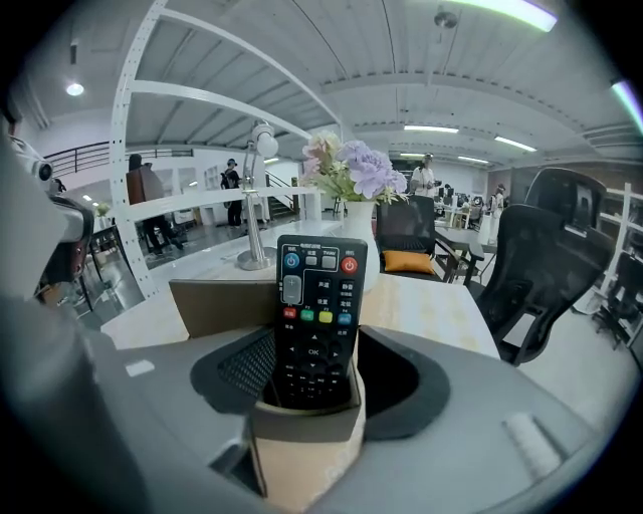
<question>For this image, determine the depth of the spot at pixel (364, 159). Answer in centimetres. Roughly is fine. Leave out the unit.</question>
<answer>21</answer>
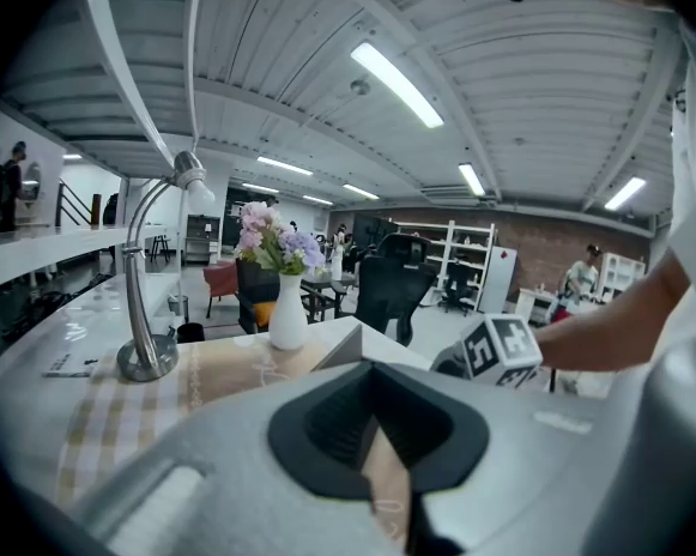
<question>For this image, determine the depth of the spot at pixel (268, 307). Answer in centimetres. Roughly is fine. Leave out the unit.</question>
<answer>120</answer>
